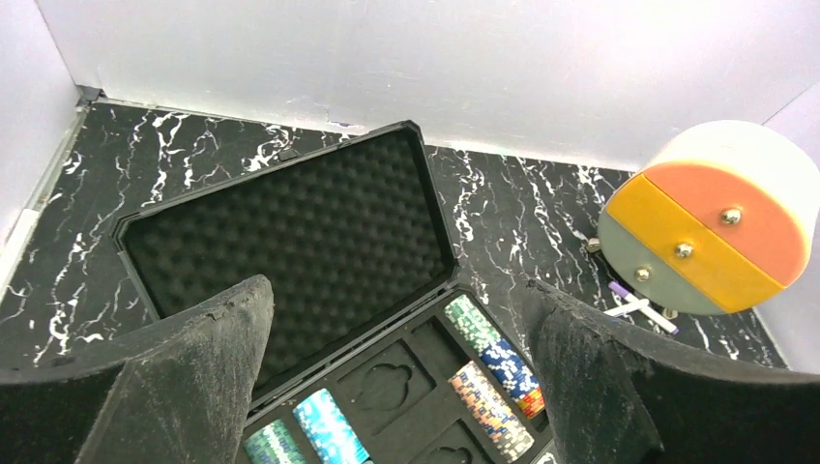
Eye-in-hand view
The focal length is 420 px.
Is the target, the case at 326,222, left or right of where the fingers are?
Answer:
left
